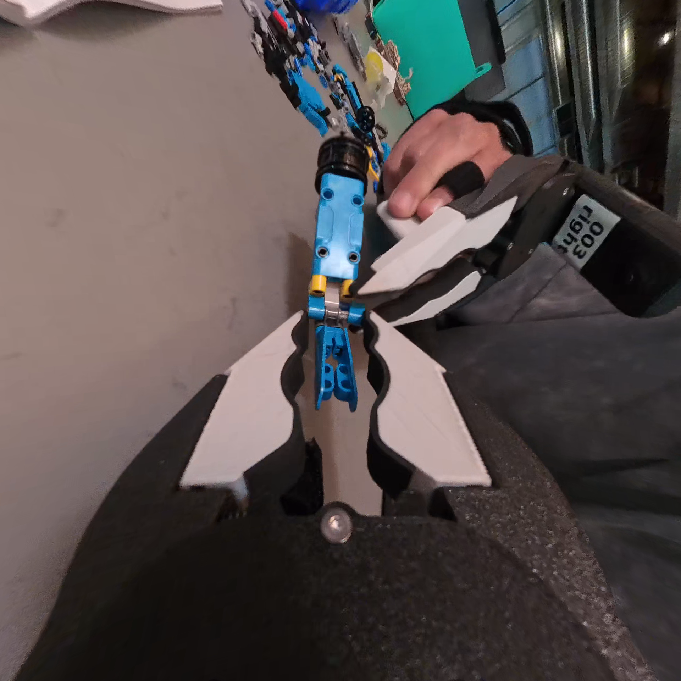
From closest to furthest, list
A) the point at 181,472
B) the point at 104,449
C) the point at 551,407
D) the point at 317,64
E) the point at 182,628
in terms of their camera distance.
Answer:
the point at 182,628
the point at 181,472
the point at 104,449
the point at 551,407
the point at 317,64

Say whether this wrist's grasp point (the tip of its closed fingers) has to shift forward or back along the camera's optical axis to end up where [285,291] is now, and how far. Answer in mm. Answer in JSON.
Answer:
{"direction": "forward", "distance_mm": 40}

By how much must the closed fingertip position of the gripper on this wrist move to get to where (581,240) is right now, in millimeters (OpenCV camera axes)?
(154, -49, 30)

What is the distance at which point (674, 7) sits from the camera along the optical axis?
9.816ft

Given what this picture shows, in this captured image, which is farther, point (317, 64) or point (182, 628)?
point (317, 64)

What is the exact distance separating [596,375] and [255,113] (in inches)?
16.15

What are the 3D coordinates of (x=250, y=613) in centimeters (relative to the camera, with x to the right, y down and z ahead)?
(-1.3, 4.0, 4.2)

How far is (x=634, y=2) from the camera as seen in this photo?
10.579ft

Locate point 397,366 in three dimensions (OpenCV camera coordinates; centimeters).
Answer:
(1.9, 0.9, 9.6)

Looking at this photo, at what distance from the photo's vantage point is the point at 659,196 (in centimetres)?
374.0

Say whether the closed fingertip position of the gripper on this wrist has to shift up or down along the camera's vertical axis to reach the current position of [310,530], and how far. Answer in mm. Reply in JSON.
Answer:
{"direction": "down", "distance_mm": 48}

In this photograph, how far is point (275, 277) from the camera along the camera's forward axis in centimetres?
18.8

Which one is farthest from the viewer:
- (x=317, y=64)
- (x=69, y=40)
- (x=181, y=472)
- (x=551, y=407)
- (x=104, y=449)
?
(x=317, y=64)

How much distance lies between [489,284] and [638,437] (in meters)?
0.214

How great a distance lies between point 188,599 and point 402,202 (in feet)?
0.585

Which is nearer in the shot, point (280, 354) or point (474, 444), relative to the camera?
point (474, 444)

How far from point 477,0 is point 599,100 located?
2339mm

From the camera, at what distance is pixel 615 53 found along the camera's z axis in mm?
3531

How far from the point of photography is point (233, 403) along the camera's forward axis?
0.082 m

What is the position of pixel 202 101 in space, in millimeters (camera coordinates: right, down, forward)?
(-86, -149, 179)

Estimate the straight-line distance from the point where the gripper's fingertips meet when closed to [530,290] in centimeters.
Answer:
34.0

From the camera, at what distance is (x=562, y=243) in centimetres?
19.6

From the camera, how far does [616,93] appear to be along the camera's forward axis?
373.9 centimetres

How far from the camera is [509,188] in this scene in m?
0.142

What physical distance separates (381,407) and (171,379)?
88 millimetres

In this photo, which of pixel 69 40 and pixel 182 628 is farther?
pixel 69 40

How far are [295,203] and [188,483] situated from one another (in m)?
0.225
